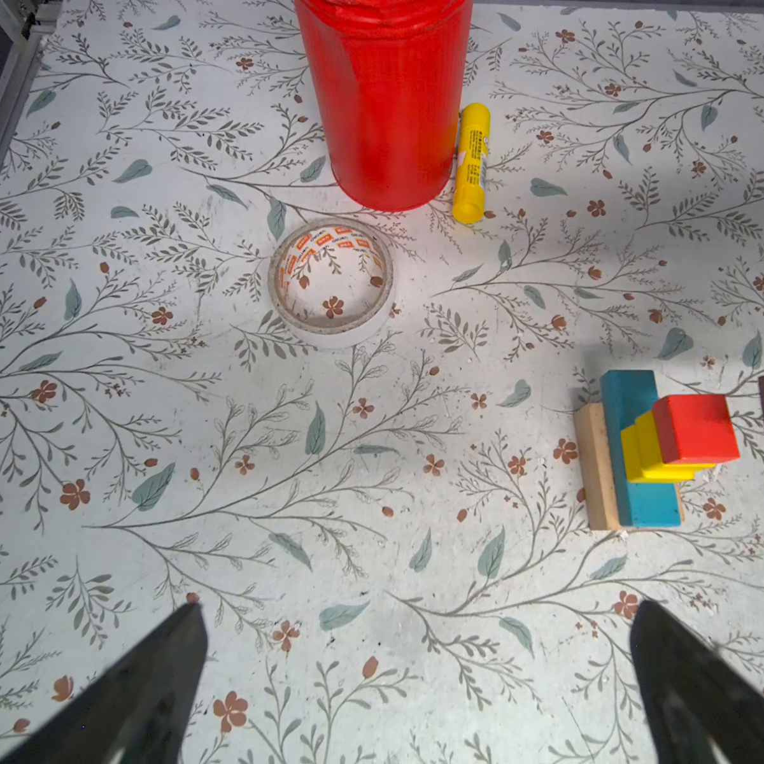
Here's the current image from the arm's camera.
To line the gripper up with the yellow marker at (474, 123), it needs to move 2.1 inches to the right.
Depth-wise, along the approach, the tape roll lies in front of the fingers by 11.1 inches.
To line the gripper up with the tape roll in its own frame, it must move 0.4 inches up.
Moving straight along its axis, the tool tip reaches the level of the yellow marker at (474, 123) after 13.7 inches.
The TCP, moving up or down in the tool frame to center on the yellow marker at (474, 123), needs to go 4.2 inches up.
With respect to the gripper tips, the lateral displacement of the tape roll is 2.5 inches to the left.
